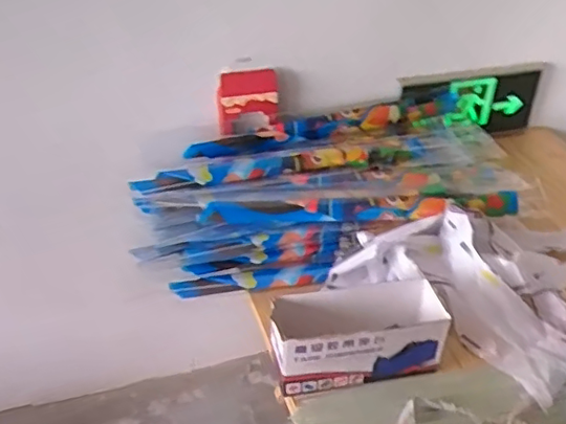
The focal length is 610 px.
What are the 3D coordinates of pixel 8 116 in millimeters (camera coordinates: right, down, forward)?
(-293, -102, 659)

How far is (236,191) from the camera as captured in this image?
975 millimetres

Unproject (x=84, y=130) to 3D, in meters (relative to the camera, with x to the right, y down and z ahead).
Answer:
(-0.240, -0.099, 0.744)

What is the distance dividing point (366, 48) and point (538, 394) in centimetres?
69.3

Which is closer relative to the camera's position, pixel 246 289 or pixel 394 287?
pixel 394 287

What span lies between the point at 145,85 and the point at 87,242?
247 millimetres

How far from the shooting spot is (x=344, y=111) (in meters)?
1.098

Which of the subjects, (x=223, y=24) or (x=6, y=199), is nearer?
(x=6, y=199)

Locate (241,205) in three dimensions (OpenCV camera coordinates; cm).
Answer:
(-6.4, -1.0, 95.4)

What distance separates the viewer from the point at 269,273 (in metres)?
0.925

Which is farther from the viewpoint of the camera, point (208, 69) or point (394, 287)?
point (208, 69)

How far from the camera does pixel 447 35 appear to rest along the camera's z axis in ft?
4.026

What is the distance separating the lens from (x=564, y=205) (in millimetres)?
1181

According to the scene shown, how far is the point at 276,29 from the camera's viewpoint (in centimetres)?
100.1

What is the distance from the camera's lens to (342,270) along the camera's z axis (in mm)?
865

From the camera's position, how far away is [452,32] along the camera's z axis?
4.015 ft

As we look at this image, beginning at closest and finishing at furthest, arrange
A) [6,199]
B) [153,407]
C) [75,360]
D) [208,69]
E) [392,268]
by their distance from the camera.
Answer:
[6,199], [392,268], [208,69], [75,360], [153,407]

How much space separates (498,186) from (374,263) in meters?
0.298

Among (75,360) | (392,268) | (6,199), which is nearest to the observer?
(6,199)

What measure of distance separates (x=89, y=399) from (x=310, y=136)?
766 mm

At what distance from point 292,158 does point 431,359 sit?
40.3 centimetres

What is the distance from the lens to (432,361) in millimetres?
783

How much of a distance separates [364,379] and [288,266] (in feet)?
0.777
